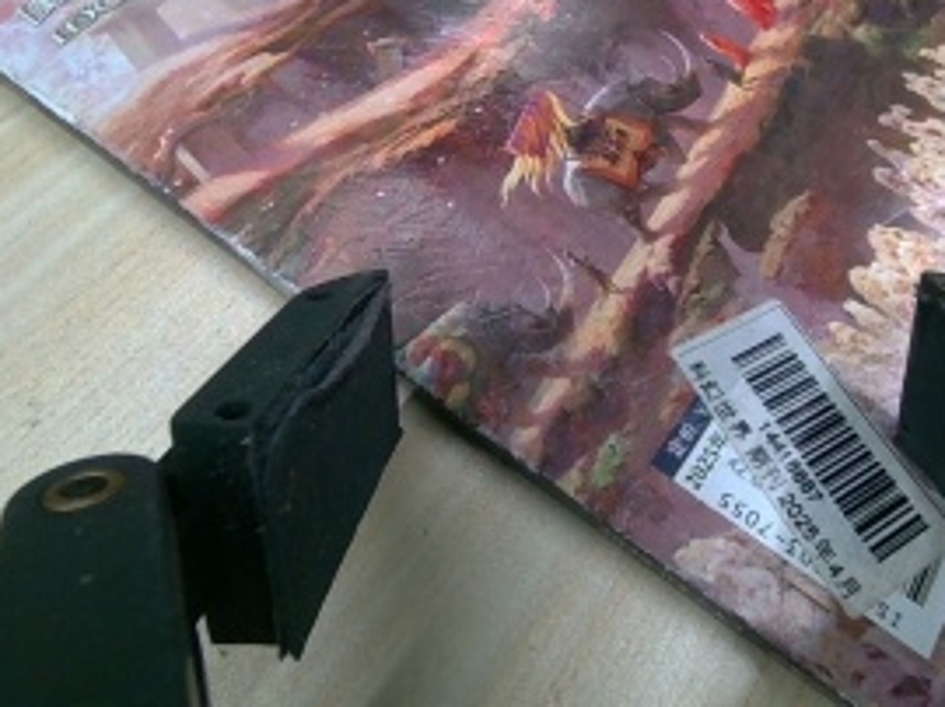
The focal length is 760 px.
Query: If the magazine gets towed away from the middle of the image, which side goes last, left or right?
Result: Left.
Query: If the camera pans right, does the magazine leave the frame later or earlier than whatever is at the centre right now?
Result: Later.
